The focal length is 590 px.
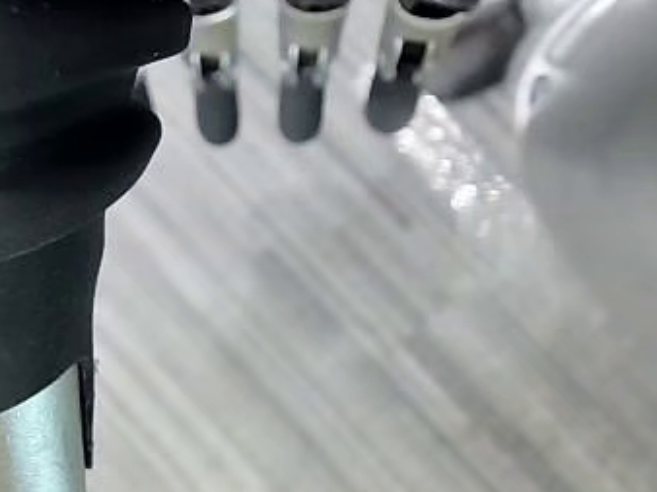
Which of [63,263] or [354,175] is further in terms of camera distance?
[354,175]

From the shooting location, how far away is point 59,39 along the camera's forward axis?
1.86 inches

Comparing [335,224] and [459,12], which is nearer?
[459,12]

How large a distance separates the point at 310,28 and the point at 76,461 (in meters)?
0.106

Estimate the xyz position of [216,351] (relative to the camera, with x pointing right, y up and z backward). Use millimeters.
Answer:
(-124, -116, -646)

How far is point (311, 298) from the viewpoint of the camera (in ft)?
2.018

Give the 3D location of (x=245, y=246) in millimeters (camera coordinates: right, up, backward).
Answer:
(-86, 0, -608)

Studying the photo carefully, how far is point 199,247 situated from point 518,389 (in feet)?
1.120

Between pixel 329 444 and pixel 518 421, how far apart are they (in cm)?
18.9

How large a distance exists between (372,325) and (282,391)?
0.413 feet

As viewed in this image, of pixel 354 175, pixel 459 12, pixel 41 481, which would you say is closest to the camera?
pixel 41 481

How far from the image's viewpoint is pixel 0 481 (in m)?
0.068

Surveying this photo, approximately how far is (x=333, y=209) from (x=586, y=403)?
11.62 inches

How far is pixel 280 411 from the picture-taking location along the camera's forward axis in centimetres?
65.6

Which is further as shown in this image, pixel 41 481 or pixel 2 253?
pixel 41 481

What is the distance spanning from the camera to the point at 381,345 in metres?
0.620

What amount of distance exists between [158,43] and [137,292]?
0.616 metres

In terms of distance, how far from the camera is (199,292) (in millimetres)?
630

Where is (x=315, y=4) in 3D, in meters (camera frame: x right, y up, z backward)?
(-0.003, 0.053, -0.125)

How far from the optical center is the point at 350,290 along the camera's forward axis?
0.608 metres

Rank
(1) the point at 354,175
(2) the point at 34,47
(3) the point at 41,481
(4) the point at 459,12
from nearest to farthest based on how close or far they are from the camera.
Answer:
(2) the point at 34,47 < (3) the point at 41,481 < (4) the point at 459,12 < (1) the point at 354,175

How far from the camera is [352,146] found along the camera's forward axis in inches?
22.30

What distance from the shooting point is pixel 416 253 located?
0.590 meters
